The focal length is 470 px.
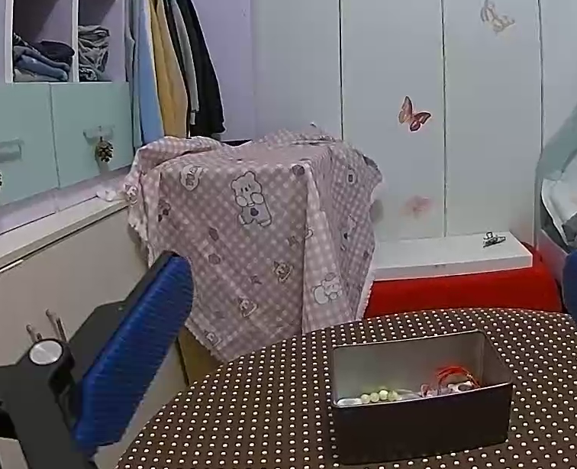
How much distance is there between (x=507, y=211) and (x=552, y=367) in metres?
1.44

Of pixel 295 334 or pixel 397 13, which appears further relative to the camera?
pixel 397 13

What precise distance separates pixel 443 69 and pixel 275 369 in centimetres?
145.4

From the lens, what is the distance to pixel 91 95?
1088 mm

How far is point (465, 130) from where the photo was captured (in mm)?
1663

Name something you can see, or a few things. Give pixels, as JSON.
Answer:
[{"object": "dark metal box", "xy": [420, 395]}]

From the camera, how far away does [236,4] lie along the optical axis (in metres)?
1.61

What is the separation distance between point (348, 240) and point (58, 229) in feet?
2.88

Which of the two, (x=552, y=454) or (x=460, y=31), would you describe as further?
(x=460, y=31)

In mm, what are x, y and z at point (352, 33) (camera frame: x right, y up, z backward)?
(229, 739, -1632)

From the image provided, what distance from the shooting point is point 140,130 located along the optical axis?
1295mm

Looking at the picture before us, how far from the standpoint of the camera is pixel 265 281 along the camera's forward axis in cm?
116.4

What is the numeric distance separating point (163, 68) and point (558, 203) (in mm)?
1425

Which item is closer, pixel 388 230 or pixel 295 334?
pixel 295 334

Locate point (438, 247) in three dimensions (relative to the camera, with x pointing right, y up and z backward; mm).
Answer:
(541, -59, -1678)

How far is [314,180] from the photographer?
1098 millimetres

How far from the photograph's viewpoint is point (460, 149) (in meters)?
1.69

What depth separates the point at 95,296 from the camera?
98.1 centimetres
